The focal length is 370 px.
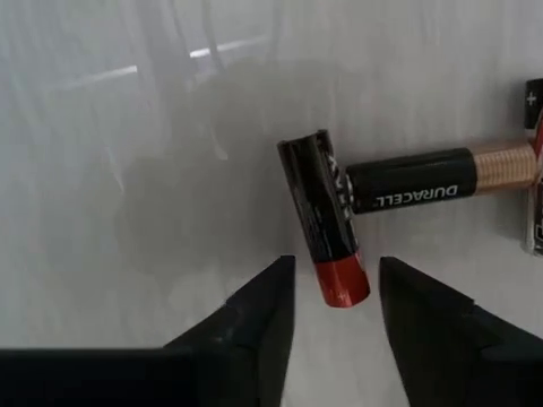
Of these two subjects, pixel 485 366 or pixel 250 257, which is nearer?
pixel 485 366

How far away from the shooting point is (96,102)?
4.24 inches

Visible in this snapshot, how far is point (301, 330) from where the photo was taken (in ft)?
0.395

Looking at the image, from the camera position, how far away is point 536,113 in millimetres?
93

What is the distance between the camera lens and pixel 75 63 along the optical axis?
106 millimetres

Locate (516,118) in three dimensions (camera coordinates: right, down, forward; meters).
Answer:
(0.071, -0.025, 0.100)

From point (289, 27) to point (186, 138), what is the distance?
42mm

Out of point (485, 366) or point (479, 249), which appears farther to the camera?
point (479, 249)

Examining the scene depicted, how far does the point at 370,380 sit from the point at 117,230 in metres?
0.097

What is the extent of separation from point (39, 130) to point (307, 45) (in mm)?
80

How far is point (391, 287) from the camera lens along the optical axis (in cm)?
8.9

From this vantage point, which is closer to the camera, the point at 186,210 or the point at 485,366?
the point at 485,366

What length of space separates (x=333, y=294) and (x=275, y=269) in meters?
0.021

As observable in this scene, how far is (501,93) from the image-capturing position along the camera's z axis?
0.324ft

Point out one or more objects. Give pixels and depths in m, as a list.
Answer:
- black battery [320,204]: 0.096 m

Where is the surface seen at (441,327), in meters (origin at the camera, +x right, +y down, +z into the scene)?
(0.031, 0.022, 0.064)

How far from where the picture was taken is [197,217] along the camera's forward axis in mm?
114

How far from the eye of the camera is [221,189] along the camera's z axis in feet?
0.364
